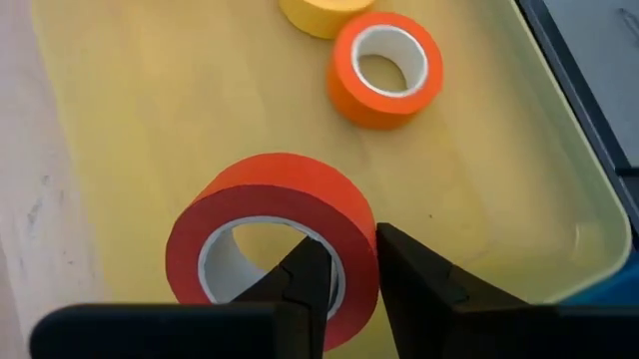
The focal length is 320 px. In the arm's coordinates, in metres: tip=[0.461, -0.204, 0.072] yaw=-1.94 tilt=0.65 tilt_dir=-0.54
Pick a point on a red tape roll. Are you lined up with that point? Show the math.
Red tape roll: pixel (275, 234)
Going straight down, the gripper lands at: (351, 236)
Gap right in the picture ≈ -0.027 m
Gap up in the picture ≈ 0.008 m
Picture right, in the arm's axes = (cos(yaw), sin(yaw)) = (cos(-1.94), sin(-1.94)) = (-0.361, -0.933)
Picture up, in the arm's axes = (-sin(yaw), cos(yaw)) = (0.933, -0.361)
Move = gap right × picture right + gap up × picture up = -0.027 × (-0.361, -0.933) + 0.008 × (0.933, -0.361) = (0.017, 0.022) m
New position = tip + move = (0.461, -0.204) + (0.017, 0.022) = (0.478, -0.182) m
Length of the move = √(0.017² + 0.022²) = 0.028 m
Lined up (within 0.02 m)? 0.028 ≥ 0.02, so no
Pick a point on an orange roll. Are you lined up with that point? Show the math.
Orange roll: pixel (388, 68)
Going straight down, the gripper lands at: (351, 236)
Gap right in the picture ≈ 0.039 m
Gap up in the picture ≈ 0.112 m
Picture right, in the arm's axes = (cos(yaw), sin(yaw)) = (cos(-1.94), sin(-1.94)) = (-0.361, -0.933)
Picture up, in the arm's axes = (-sin(yaw), cos(yaw)) = (0.933, -0.361)
Move = gap right × picture right + gap up × picture up = 0.039 × (-0.361, -0.933) + 0.112 × (0.933, -0.361) = (0.090, -0.077) m
New position = tip + move = (0.461, -0.204) + (0.090, -0.077) = (0.551, -0.281) m
Length of the move = √(0.090² + (-0.077)²) = 0.118 m
Lined up (within 0.02 m)? 0.118 ≥ 0.02, so no
